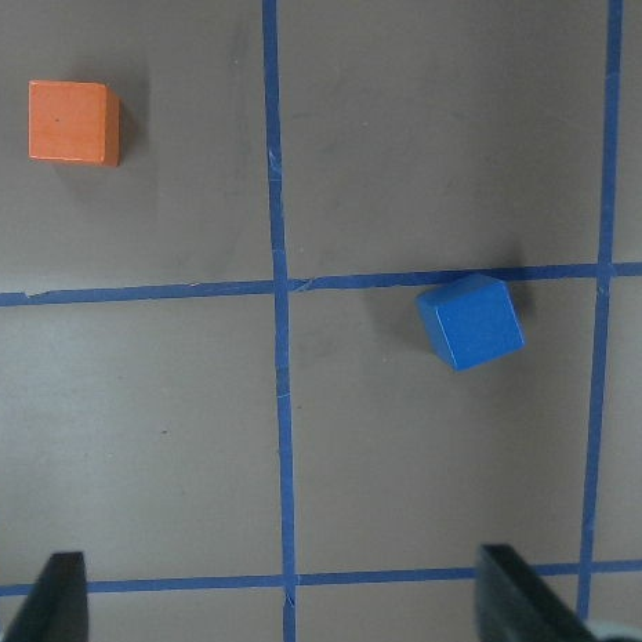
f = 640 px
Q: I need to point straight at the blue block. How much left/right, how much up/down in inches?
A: 5.7 right / 1.5 up
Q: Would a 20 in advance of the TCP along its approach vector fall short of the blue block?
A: no
